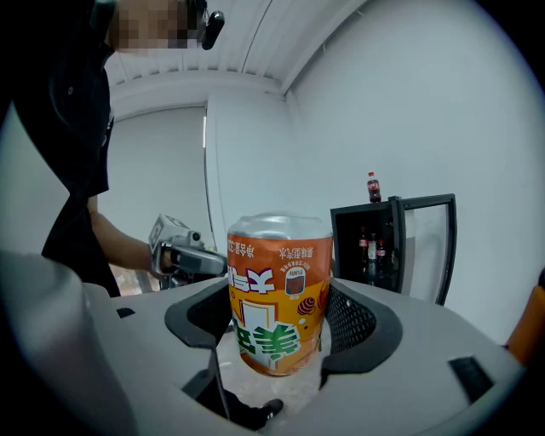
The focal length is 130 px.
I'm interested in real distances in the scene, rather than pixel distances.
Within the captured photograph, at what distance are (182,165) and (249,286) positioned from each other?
1366mm

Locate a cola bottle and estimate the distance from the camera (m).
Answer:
(374, 186), 0.533 m

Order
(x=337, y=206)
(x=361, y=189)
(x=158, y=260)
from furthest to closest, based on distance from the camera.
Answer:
1. (x=337, y=206)
2. (x=361, y=189)
3. (x=158, y=260)

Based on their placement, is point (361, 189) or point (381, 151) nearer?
point (381, 151)

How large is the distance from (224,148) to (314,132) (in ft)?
3.110

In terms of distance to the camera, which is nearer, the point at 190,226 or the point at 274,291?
the point at 274,291

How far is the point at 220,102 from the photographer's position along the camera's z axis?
1.096 meters

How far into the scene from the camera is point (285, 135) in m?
1.376

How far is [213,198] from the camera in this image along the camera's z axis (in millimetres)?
1032

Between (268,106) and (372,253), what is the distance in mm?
1865

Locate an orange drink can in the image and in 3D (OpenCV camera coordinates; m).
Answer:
(279, 290), at (0.002, 0.035, 0.055)

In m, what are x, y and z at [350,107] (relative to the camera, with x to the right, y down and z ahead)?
(0.655, -0.942, 0.818)

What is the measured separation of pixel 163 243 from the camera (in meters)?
0.181

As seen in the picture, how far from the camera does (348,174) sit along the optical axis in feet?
3.188

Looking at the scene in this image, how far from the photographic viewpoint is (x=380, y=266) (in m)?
0.606

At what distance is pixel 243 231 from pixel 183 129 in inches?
62.70

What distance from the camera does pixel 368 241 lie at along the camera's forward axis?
2.245 ft

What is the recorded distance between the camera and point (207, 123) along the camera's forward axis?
1.038m

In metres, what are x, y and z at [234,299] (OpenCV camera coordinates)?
(-0.023, 0.048, 0.065)

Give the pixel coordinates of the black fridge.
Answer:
(392, 243)
